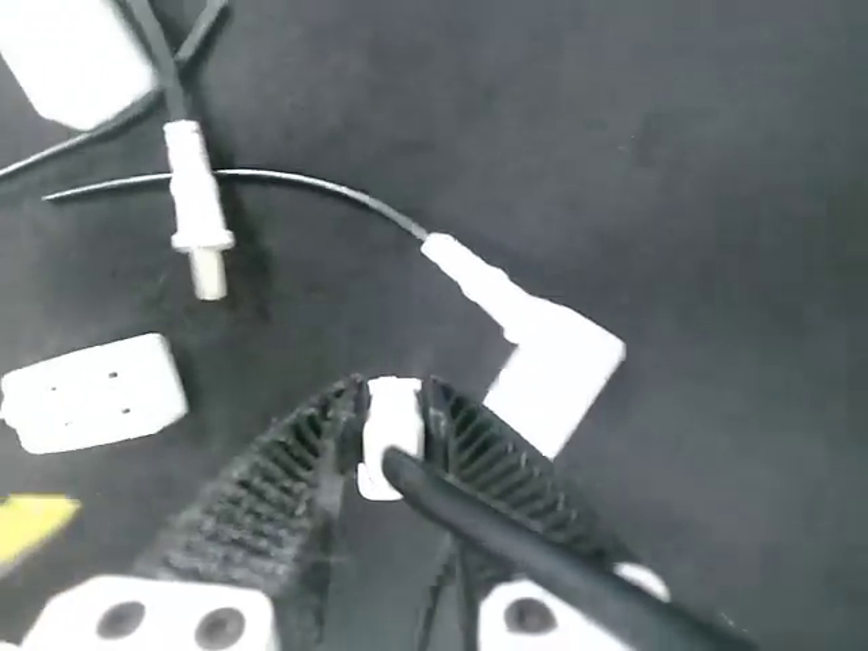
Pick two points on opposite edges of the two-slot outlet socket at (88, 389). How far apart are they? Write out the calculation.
Real span: about 3.1 cm
Endpoints: (79, 350), (102, 443)
Span in pixels = sqrt((102 - 79)^2 + (443 - 350)^2) = 96 px
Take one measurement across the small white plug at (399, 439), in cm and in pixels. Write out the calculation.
Real span: about 1.2 cm
Endpoints: (362, 435), (423, 443)
Span in pixels = sqrt((423 - 362)^2 + (443 - 435)^2) = 62 px
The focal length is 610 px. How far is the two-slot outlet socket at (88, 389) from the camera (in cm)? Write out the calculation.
Depth = focal length * real span / span in pixels = 610 * 3.1 / 96 = 19.7 cm
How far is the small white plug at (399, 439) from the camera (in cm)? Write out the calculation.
Depth = focal length * real span / span in pixels = 610 * 1.2 / 62 = 11.8 cm
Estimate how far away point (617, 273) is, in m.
0.187
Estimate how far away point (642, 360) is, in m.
0.190
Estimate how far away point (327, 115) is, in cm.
18.9
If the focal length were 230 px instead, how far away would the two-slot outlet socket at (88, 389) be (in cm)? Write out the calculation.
Depth = focal length * real span / span in pixels = 230 * 3.1 / 96 = 7.4 cm
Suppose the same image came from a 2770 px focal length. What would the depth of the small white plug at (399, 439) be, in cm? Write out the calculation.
Depth = focal length * real span / span in pixels = 2770 * 1.2 / 62 = 53.6 cm
